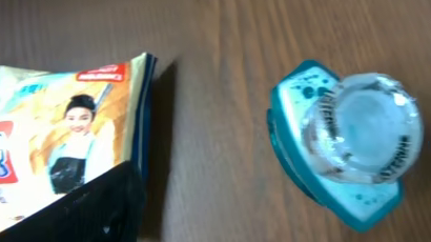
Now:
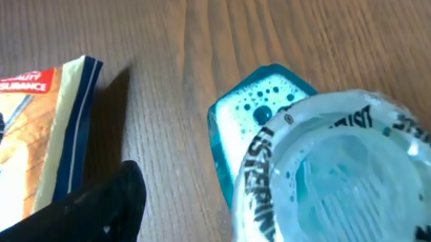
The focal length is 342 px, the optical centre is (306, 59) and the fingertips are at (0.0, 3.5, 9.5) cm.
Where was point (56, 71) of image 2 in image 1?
[127, 64]
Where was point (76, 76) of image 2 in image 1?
[141, 68]
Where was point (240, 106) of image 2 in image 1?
[293, 87]
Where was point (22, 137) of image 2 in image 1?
[108, 115]
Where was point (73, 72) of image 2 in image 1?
[138, 65]
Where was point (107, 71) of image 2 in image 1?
[158, 65]
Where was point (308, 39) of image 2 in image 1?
[320, 39]
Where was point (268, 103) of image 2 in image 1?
[311, 85]
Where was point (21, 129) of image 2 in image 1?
[107, 109]
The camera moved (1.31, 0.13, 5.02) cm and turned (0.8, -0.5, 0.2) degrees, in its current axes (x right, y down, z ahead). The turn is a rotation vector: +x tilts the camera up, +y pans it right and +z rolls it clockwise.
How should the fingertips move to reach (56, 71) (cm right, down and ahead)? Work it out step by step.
Same point in image 1: (127, 64)
Lens distortion: small
Corrected for the turn = (127, 64) rotated by (-0.8, 0.5, -0.2) degrees = (131, 69)
Shift in x = 131 - 56 = 75 px
Pixels from centre = 131 - 306 = -175 px
Depth = (focal length × move right - pixels from centre × move ahead) / shift = (342 × 1.31 - (-175) × 5.02) / 75 = (448.02 - (-878.5)) / 75 = 1326.52 / 75 = 17.7 cm
Right of the camera ≈ -13.1 cm
Down from the camera ≈ 0.6 cm
Offset = (right, down, depth) - fingertips = (-13.1, 0.6, 17.7) - (0.0, 3.5, 9.5) = (-13.1, -2.9, 8.2) cm
Is that point where the fingertips would close? no
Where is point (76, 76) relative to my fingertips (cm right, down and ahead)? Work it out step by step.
Same point in image 1: (141, 68)
Lens distortion: small
Corrected for the turn = (141, 68) rotated by (-0.8, 0.5, -0.2) degrees = (145, 73)
Shift in x = 145 - 76 = 69 px
Pixels from centre = 145 - 306 = -161 px
Depth = (focal length × move right - pixels from centre × move ahead) / shift = (342 × 1.31 - (-161) × 5.02) / 69 = (448.02 - (-808.22)) / 69 = 1256.24 / 69 = 18.2 cm
Right of the camera ≈ -12.4 cm
Down from the camera ≈ 0.9 cm
Offset = (right, down, depth) - fingertips = (-12.4, 0.9, 18.2) - (0.0, 3.5, 9.5) = (-12.4, -2.6, 8.7) cm
Is that point where the fingertips would close? no
